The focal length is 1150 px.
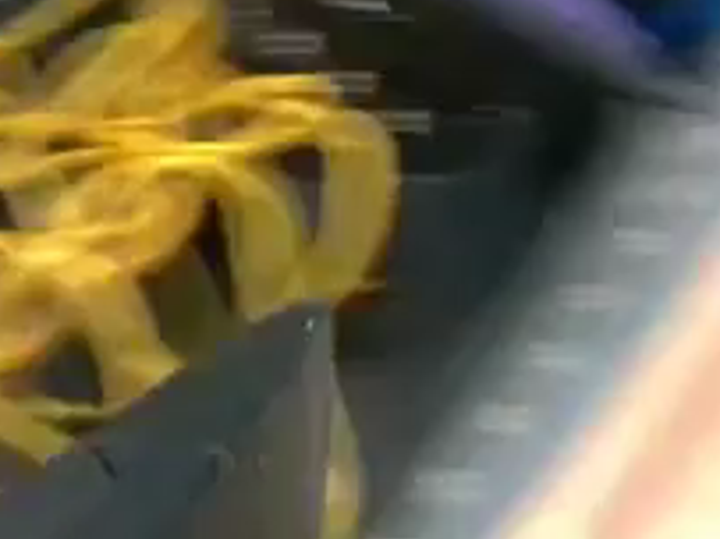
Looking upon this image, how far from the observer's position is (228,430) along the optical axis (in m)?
0.078

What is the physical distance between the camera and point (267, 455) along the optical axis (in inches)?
3.21

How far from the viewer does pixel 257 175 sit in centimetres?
22.0

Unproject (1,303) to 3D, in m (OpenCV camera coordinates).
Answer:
(-0.065, 0.006, 0.219)

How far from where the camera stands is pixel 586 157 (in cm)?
19.6

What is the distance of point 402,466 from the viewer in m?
0.214

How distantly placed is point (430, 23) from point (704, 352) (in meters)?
0.202

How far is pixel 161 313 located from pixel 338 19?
2.59 inches

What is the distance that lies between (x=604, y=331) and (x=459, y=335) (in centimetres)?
3.4

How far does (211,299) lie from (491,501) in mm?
65

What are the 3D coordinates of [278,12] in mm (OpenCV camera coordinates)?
(-16, -52, 229)

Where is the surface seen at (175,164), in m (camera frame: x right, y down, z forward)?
(-0.035, -0.020, 0.222)

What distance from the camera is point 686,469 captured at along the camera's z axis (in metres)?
0.350

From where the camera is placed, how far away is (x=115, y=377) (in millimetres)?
219

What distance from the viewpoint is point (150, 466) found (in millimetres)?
73

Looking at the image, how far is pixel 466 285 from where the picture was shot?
0.209 meters
